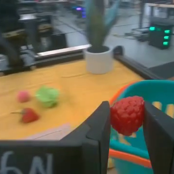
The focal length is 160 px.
(1) Tell me the distance from the camera to the point at (x=76, y=38). Give it in cm. Number only.
Solution: 357.8
(2) Depth-wise, the point at (x=103, y=122) or the point at (x=7, y=13): which comes first?
Solution: point at (x=103, y=122)
(3) Let me know whether the red raspberry at (x=127, y=115) is farther from the camera than 4cm.
Solution: yes
(4) Report the depth value at the point at (x=130, y=148). Give it in cm. Number only.
Solution: 16.1
(5) Give me the range from the camera to the point at (x=164, y=98). Give it in cm. Number only.
Solution: 27.0
(6) The point at (x=163, y=28): more than 200cm from the lens or not?
Solution: yes
(7) Kindly provide the distance between the point at (x=163, y=28) and the red raspberry at (x=127, y=115). Give it in cm. Number only.
Solution: 341.2
